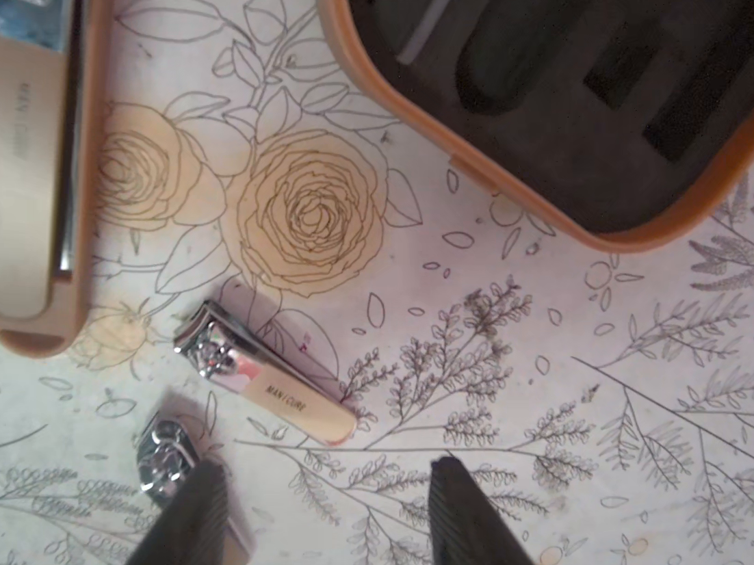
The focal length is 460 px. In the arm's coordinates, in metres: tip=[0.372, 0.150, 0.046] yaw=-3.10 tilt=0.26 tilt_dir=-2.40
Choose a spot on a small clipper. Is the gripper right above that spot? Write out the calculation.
Small clipper: at (265, 388)
Going straight down, the gripper lands at: (306, 405)
Offset right in the image: about -0.011 m
Offset up in the image: about 0.007 m
Image right, in the arm's axes = (cos(yaw), sin(yaw)) = (cos(-3.10), sin(-3.10)) = (-0.999, -0.042)
Image up, in the arm's axes = (-sin(yaw), cos(yaw)) = (0.042, -0.999)
Move = offset right * image right + offset up * image up = -0.011 * (-0.999, -0.042) + 0.007 * (0.042, -0.999) = (0.011, -0.007) m
Goal = tip + move = (0.372, 0.150) + (0.011, -0.007) = (0.383, 0.143) m
Distance to move = sqrt(0.011^2 + (-0.007)^2) = 0.013 m
Lined up (within 0.02 m)? 0.013 < 0.02, so yes
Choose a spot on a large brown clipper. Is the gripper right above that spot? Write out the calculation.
Large brown clipper: at (35, 111)
Going straight down, the gripper lands at: (306, 405)
Offset right in the image: about -0.050 m
Offset up in the image: about 0.071 m
Image right, in the arm's axes = (cos(yaw), sin(yaw)) = (cos(-3.10), sin(-3.10)) = (-0.999, -0.042)
Image up, in the arm's axes = (-sin(yaw), cos(yaw)) = (0.042, -0.999)
Move = offset right * image right + offset up * image up = -0.050 * (-0.999, -0.042) + 0.071 * (0.042, -0.999) = (0.053, -0.069) m
Goal = tip + move = (0.372, 0.150) + (0.053, -0.069) = (0.425, 0.081) m
Distance to move = sqrt(0.053^2 + (-0.069)^2) = 0.087 m
Lined up (within 0.02 m)? 0.087 >= 0.02, so no
